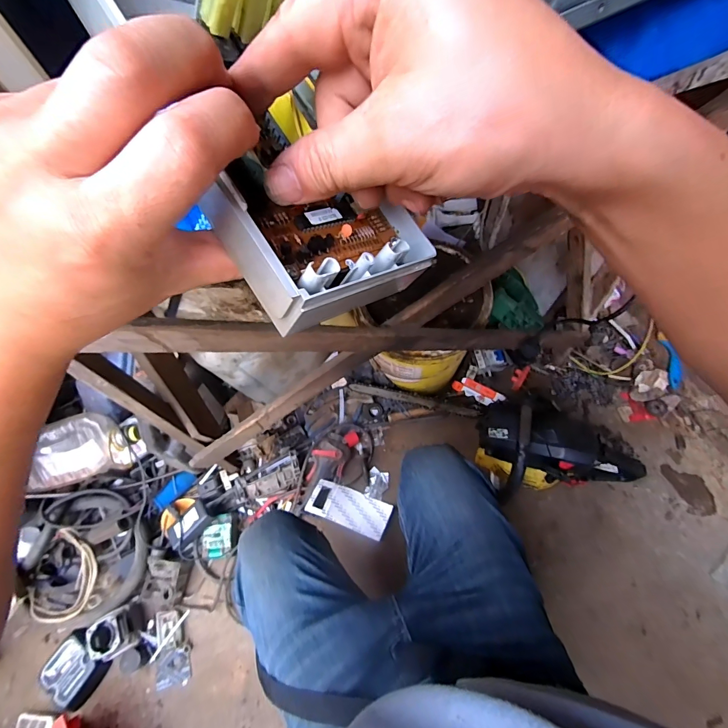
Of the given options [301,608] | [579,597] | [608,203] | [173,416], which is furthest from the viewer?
[579,597]

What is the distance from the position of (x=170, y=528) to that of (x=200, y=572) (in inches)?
4.86

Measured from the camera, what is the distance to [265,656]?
55.3 centimetres

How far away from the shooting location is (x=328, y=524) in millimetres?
906

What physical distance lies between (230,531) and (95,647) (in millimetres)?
325

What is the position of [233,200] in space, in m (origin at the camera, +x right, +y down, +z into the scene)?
(-0.050, -0.063, 0.147)

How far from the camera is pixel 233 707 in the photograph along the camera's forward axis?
784 millimetres

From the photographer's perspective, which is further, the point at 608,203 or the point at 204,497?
the point at 204,497

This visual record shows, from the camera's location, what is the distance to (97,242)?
118 mm

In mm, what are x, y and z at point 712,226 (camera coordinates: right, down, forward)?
(123, -49, 135)

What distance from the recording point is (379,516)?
898mm

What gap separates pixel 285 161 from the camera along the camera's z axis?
0.153 metres

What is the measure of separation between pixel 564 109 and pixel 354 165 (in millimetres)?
68

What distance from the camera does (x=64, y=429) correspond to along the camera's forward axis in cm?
84.5

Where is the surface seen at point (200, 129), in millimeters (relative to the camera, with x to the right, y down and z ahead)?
(-48, -69, 112)

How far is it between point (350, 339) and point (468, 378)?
0.571 metres

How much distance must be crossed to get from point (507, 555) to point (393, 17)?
0.614 m

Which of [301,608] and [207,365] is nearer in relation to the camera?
[301,608]

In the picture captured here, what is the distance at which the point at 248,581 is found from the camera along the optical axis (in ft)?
1.982

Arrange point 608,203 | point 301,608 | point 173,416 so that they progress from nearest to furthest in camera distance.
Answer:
point 608,203 < point 301,608 < point 173,416

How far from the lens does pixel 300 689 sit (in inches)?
20.31

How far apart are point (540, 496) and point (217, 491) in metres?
0.770
